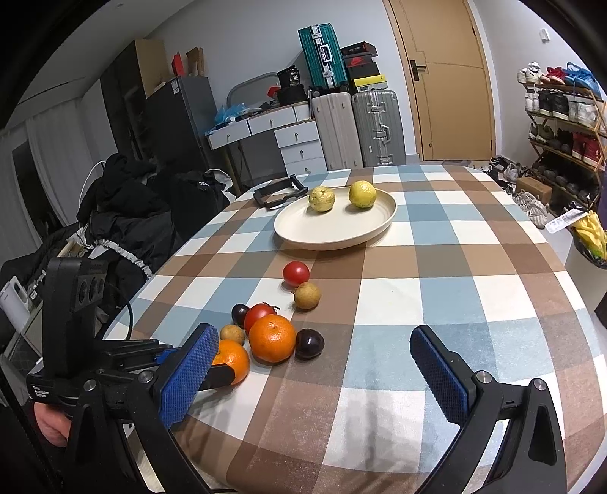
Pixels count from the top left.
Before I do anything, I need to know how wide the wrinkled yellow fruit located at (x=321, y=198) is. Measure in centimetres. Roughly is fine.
5 centimeters.
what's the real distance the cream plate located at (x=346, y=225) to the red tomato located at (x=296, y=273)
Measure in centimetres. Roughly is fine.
14 centimeters.
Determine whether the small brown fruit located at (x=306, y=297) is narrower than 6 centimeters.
Yes.
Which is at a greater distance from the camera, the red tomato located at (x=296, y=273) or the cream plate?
The cream plate.
